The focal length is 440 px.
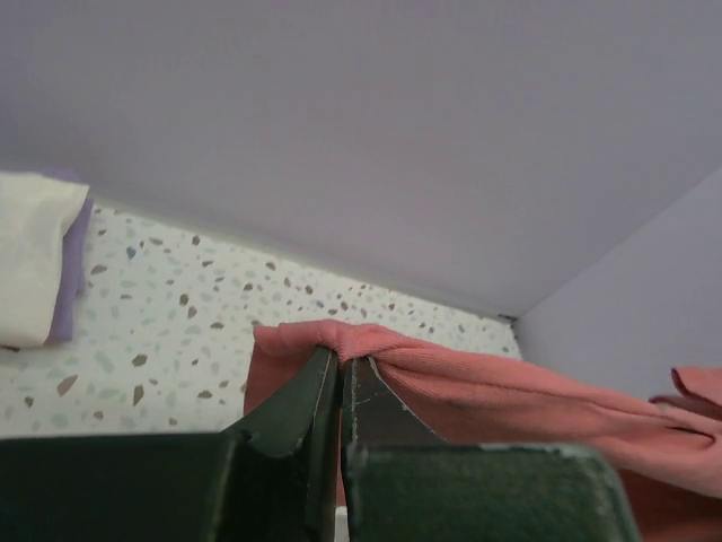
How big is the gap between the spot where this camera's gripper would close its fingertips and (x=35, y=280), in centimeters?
47.3

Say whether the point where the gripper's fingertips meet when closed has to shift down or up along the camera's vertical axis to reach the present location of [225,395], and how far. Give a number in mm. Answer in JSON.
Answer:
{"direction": "down", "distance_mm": 135}

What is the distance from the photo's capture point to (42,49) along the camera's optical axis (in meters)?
0.51

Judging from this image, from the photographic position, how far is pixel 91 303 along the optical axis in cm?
55.9

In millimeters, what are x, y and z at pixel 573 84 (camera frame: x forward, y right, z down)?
(617, 291, -270)

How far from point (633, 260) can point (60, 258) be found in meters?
0.96

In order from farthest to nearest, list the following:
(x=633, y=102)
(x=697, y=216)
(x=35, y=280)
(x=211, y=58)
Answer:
(x=697, y=216) > (x=633, y=102) > (x=211, y=58) > (x=35, y=280)

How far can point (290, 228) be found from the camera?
0.77m

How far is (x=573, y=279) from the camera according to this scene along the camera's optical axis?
0.98 meters

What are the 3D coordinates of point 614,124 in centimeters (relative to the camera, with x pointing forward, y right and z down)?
(67.8, 38.3, -23.3)

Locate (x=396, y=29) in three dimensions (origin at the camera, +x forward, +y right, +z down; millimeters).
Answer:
(536, 35, -300)

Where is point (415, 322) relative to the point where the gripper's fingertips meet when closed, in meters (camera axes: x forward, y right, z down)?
(0.721, 0.102, 0.070)

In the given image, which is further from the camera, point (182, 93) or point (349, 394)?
point (182, 93)

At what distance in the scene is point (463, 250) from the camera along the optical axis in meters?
0.87

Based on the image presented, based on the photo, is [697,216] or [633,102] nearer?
[633,102]

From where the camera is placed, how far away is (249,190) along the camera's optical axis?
27.58 inches

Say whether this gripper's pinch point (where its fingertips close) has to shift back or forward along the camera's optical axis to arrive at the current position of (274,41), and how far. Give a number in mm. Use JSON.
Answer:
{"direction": "forward", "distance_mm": 384}

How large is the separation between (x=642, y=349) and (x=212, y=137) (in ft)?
2.73

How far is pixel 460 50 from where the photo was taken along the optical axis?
0.56 m

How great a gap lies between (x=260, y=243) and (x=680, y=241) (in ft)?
2.54

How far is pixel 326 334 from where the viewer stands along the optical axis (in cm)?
13.3

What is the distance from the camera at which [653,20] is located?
563 mm

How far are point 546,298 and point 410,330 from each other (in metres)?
0.39

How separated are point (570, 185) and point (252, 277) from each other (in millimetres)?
569

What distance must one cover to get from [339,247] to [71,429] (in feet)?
1.62

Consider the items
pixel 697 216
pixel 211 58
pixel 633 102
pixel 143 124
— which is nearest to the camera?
pixel 211 58
